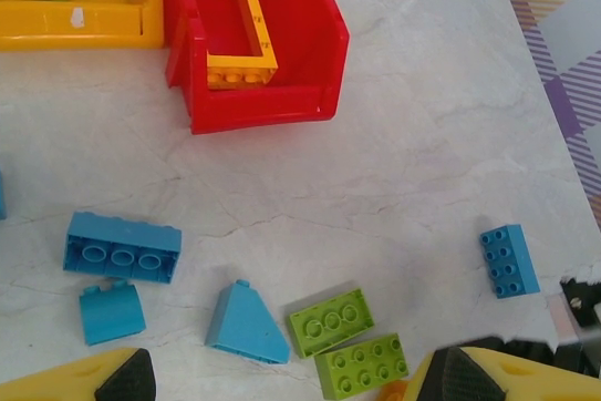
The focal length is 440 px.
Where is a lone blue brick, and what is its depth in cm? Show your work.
Location: (507, 259)
Opposite edges: (498, 227), (518, 295)
Apparent size = √((518 - 498)² + (295 - 227)²) = 71 px
True size ≈ 6.2 cm
Distance = focal length · true size / apparent size = 440 · 6.2 / 71 = 38.4 cm
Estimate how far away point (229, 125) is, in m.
0.311
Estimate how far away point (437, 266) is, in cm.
38.7
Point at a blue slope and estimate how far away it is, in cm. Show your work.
Location: (248, 324)
Opposite edges: (245, 356), (261, 299)
Apparent size = √((261 - 245)² + (356 - 299)²) = 59 px
True size ≈ 3.6 cm
Distance = focal length · true size / apparent size = 440 · 3.6 / 59 = 26.8 cm
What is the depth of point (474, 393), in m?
0.079
